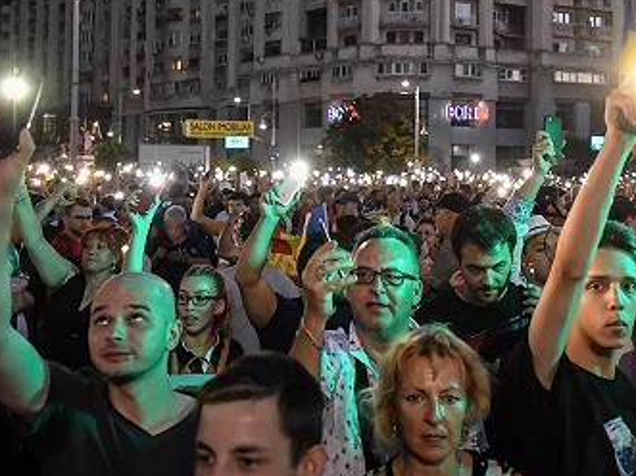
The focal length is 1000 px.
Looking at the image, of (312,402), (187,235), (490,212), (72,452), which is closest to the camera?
(312,402)

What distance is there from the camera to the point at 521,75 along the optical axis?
71.1 meters

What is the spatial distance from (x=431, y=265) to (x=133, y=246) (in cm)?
260

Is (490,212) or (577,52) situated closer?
(490,212)

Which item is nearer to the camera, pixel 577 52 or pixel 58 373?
pixel 58 373

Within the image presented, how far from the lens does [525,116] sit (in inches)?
2828

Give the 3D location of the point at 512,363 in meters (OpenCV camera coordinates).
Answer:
(0.68, 0.44, 3.50)

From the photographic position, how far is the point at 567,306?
10.9 ft

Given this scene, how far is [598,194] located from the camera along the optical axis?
3336 millimetres

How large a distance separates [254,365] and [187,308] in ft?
8.01

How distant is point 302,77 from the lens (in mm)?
74265

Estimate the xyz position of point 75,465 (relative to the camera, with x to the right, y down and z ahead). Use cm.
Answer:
(-77, 73, 325)

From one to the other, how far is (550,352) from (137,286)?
4.72 ft

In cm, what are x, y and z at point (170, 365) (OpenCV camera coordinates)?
(-72, 62, 493)

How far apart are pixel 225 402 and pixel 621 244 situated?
6.33 ft

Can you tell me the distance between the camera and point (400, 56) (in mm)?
67356

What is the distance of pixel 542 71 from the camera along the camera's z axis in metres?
70.5

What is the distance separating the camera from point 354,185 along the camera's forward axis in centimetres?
3759

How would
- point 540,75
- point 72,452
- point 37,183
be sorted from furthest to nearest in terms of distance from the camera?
point 540,75 > point 37,183 > point 72,452

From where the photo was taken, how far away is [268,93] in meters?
76.9

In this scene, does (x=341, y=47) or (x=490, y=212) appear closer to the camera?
(x=490, y=212)

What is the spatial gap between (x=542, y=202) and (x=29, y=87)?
8.36m

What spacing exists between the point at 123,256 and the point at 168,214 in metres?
3.26
